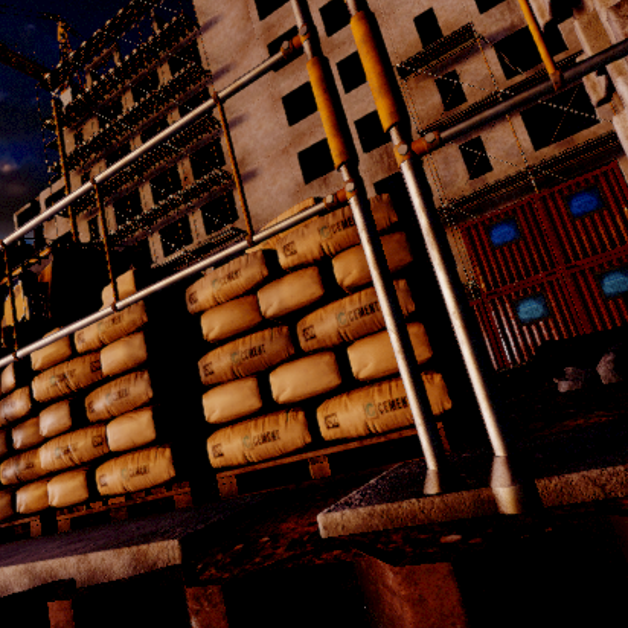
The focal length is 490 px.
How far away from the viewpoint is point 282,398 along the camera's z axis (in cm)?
222

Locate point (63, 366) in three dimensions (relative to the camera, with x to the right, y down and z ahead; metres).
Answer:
(-1.46, 0.30, 2.87)

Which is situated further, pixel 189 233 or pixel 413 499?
pixel 189 233

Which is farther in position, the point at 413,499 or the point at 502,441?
the point at 413,499

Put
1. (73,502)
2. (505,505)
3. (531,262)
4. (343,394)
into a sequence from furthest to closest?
(531,262) → (73,502) → (343,394) → (505,505)

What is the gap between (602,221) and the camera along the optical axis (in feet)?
47.5

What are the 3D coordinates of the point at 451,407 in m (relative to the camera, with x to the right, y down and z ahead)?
(0.54, 0.36, 1.91)

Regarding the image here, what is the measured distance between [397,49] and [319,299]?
28.9 m

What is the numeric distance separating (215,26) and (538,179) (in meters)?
24.5

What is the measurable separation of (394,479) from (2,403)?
3.08 metres

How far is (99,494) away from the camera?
2.77 metres

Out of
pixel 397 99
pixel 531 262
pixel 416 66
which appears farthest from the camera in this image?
pixel 416 66

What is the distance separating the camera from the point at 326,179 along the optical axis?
2839 cm

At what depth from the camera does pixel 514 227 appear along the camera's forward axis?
15.7 meters

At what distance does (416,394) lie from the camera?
1173mm

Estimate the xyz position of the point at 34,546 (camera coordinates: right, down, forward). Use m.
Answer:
(-1.31, 1.09, 2.33)

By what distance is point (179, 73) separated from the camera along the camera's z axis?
3252 cm

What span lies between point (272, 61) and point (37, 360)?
2411 mm

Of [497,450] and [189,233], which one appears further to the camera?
[189,233]

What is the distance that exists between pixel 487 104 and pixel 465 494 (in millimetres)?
25638

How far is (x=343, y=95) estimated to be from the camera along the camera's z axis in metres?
28.1

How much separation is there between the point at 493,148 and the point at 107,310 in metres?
25.5

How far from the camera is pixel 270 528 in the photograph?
1498mm
